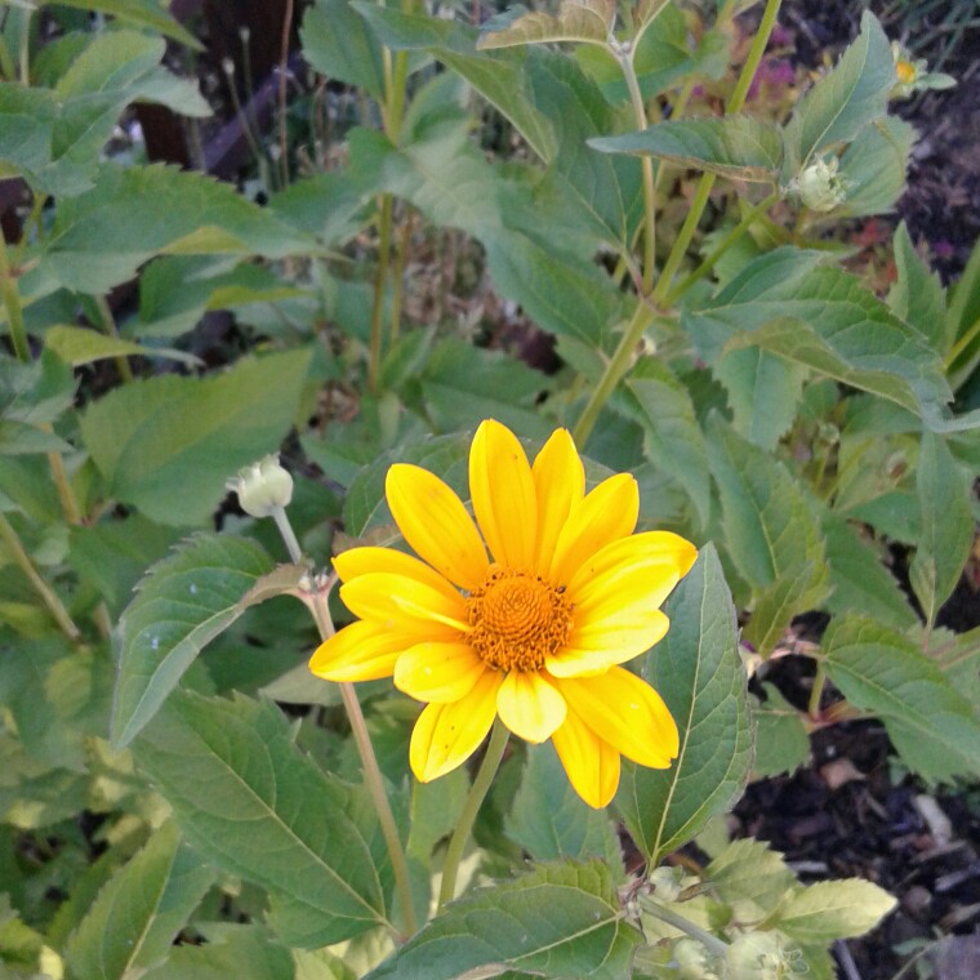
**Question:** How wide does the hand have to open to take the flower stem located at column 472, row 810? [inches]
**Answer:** 0.1 inches

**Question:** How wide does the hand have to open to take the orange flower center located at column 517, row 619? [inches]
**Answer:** 0.8 inches

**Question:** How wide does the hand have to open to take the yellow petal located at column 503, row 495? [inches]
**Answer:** 0.4 inches

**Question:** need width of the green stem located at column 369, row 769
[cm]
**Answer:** 0.3 centimetres

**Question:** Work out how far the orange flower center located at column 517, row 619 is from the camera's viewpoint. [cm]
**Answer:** 25.6 centimetres

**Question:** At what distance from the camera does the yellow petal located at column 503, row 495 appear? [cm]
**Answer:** 26.0 centimetres

